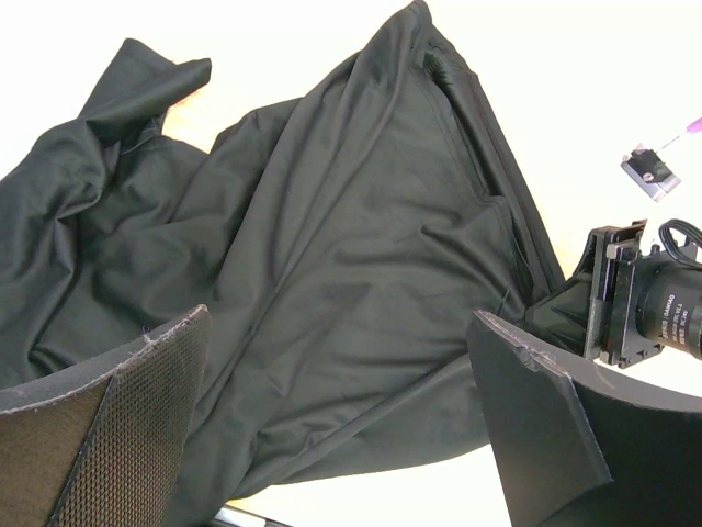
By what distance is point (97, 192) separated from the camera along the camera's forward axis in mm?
340

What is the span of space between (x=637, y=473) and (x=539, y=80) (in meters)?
0.447

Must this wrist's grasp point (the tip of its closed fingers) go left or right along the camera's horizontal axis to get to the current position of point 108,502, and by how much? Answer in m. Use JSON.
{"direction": "left", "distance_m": 0.045}

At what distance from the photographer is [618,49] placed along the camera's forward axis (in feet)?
1.478

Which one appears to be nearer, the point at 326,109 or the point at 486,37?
the point at 326,109

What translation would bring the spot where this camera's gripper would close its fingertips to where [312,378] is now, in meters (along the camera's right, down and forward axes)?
(-0.030, 0.074, 0.206)

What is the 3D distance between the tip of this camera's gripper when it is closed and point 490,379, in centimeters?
5.2

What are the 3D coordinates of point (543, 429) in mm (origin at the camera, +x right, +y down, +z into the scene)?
(43, 37, 96)

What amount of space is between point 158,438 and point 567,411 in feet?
0.315

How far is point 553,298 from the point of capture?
0.344m

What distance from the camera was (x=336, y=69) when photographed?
390 millimetres

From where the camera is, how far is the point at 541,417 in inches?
3.78

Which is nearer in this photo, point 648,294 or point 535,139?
point 648,294

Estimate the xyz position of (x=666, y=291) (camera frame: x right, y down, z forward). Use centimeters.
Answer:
(19.5, 1.6, 26.4)

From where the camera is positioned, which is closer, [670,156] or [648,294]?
[648,294]

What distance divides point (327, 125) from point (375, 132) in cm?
4.4

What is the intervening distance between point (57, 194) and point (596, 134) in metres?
0.495

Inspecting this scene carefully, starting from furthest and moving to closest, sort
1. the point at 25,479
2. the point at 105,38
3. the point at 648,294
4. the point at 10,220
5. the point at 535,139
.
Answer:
the point at 535,139
the point at 105,38
the point at 10,220
the point at 648,294
the point at 25,479

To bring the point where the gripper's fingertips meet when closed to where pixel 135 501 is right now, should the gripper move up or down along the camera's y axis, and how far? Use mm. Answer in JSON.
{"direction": "down", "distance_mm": 35}

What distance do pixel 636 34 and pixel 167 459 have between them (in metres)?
0.578

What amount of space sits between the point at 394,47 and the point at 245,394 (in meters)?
0.336

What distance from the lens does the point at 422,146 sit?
0.397m

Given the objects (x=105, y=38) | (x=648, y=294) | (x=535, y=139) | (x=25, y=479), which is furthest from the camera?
(x=535, y=139)

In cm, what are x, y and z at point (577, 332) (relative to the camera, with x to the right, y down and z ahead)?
(17.1, 5.0, 32.5)

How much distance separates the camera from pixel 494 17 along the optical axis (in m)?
0.428

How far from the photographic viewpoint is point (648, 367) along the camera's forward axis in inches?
16.20

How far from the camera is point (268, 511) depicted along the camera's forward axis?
337 mm
